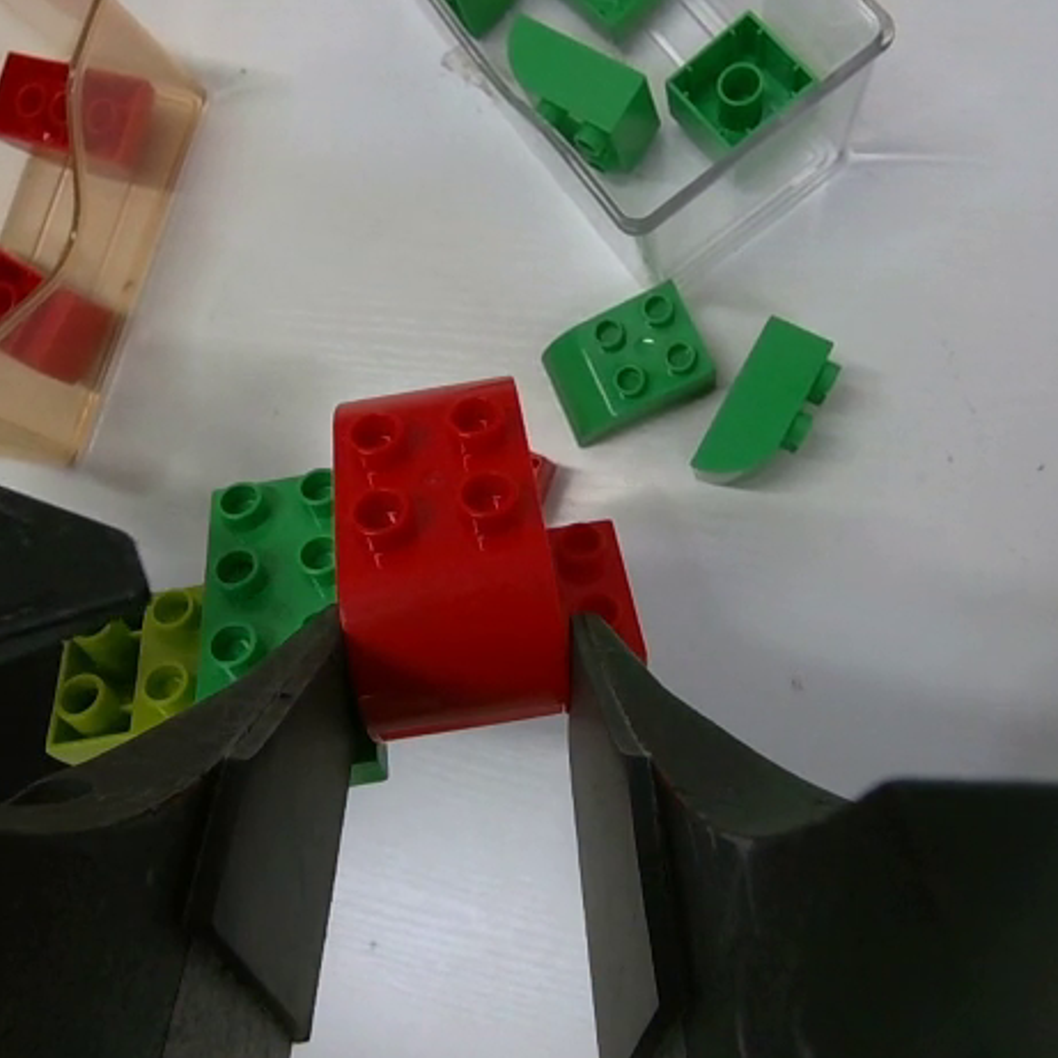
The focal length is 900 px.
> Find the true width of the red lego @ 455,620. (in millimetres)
Approx. 30 mm.
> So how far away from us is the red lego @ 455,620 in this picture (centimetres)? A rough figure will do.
Approx. 13 cm.
